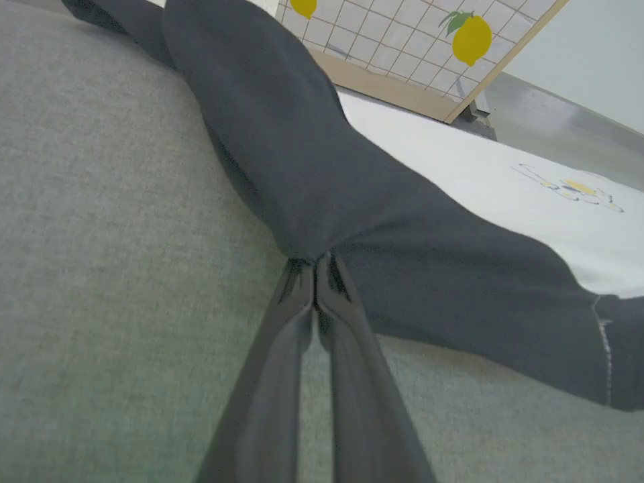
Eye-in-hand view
The range from the camera to pixel [162, 143] is 0.14 m.
The z-distance from the camera to pixel [529, 416] is 0.14 m.
Measured point to point, pixel [39, 239] and pixel [529, 416] are 0.20 m apart.
When pixel [113, 137] and pixel [39, 239] are compared by distance to the camera, the closer is pixel [39, 239].
